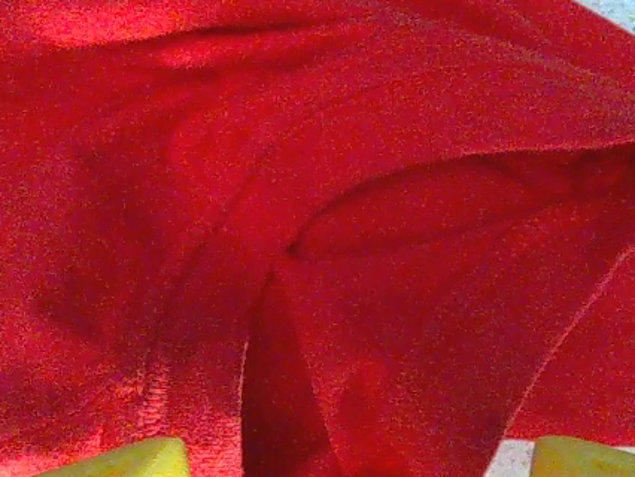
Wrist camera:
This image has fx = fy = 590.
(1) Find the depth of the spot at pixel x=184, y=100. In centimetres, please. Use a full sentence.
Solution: The camera is separated from the spot at pixel x=184, y=100 by 14.7 cm.
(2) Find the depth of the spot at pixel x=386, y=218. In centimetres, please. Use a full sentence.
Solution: The camera is separated from the spot at pixel x=386, y=218 by 14.0 cm.
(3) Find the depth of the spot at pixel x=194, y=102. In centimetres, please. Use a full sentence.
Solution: The camera is separated from the spot at pixel x=194, y=102 by 14.6 cm.
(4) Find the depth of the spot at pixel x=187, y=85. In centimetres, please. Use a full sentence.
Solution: The camera is separated from the spot at pixel x=187, y=85 by 14.6 cm.
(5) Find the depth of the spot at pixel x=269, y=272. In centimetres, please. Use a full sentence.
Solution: The camera is separated from the spot at pixel x=269, y=272 by 14.2 cm.
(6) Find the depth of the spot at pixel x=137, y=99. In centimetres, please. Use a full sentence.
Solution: The camera is separated from the spot at pixel x=137, y=99 by 14.7 cm.
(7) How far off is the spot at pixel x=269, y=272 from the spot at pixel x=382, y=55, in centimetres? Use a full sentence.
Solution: Going straight from the spot at pixel x=382, y=55 to the spot at pixel x=269, y=272 covers 5.7 cm.
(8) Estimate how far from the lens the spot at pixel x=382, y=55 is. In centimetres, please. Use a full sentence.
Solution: From where the picture was taken, the spot at pixel x=382, y=55 is about 13.4 cm away.
